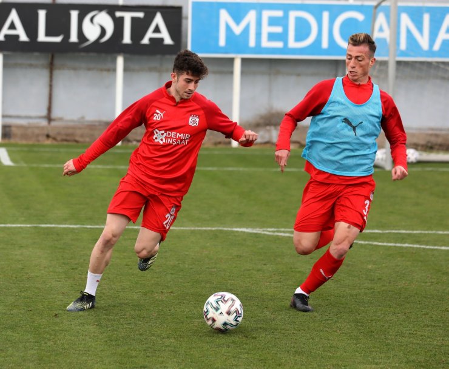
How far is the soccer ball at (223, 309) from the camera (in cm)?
1082.0
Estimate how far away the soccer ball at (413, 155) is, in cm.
3364.1
